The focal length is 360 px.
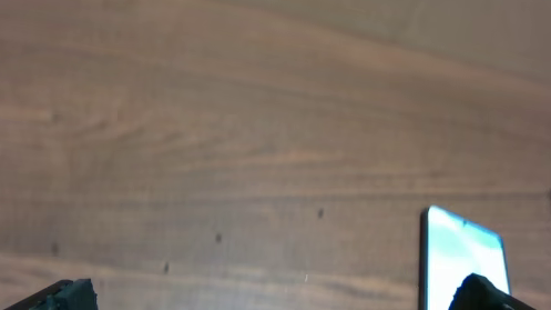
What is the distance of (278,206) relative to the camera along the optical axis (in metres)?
0.29

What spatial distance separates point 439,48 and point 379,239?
0.40 m

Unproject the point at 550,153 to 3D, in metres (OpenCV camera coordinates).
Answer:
(0.361, -0.001, 0.485)

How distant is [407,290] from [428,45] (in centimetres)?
42.1

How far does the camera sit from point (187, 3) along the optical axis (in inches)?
17.96

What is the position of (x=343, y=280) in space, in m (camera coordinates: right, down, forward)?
(0.050, 0.092, 0.263)

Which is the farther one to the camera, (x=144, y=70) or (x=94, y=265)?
(x=144, y=70)

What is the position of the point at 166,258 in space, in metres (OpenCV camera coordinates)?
(-0.072, 0.068, 0.232)

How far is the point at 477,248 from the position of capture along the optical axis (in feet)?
1.03

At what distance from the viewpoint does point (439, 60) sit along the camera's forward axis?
57.2 cm

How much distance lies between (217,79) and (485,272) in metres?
0.30

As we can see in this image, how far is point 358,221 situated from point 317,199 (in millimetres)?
39

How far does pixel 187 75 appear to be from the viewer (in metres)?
0.36

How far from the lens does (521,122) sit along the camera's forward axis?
0.52m

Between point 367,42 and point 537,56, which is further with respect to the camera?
point 537,56

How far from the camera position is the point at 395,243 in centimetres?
30.1

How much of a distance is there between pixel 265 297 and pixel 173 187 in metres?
0.10

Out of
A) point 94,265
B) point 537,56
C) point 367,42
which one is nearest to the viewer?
point 94,265

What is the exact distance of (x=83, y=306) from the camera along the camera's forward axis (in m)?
0.09

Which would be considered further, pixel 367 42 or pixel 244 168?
pixel 367 42

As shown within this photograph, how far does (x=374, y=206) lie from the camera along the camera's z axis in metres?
0.32

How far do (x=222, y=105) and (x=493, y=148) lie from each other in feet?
1.11

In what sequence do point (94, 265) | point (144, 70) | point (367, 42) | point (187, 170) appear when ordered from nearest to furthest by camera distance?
point (94, 265), point (187, 170), point (144, 70), point (367, 42)
